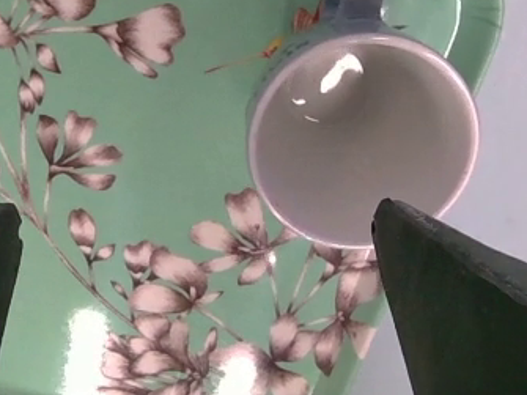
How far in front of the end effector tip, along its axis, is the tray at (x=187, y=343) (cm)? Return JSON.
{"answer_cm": 4.0}
